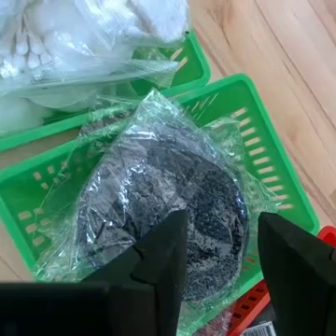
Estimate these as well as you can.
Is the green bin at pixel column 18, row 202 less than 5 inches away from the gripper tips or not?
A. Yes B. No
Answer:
A
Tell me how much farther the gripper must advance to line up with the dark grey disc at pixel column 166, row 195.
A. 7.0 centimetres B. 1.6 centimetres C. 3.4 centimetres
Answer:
C
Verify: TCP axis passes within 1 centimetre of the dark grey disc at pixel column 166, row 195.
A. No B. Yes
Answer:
A
